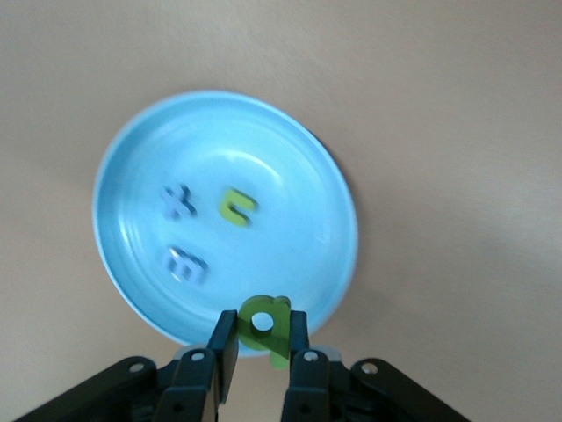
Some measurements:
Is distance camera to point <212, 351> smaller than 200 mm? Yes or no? Yes.
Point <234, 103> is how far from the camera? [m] Roughly 0.228 m.
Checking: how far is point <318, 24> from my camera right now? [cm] Roughly 22.9 cm.
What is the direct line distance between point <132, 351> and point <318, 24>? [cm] Roughly 32.1 cm.
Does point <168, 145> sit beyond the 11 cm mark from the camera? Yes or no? Yes.
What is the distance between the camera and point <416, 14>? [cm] Roughly 21.8 cm.
